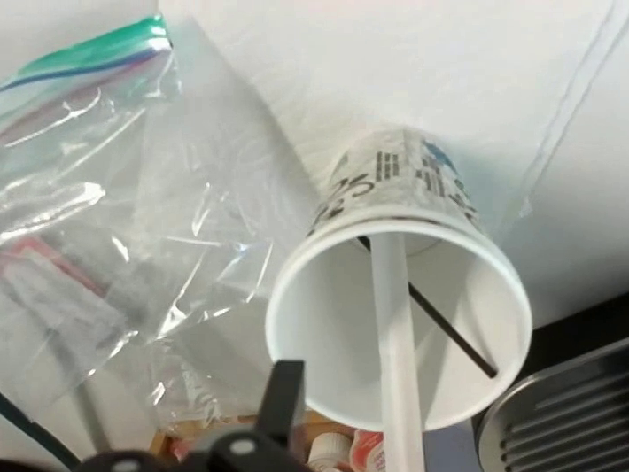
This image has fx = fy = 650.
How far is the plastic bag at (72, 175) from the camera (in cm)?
32.3
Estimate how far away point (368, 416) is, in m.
0.247
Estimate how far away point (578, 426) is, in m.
0.352
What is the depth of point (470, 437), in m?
0.419
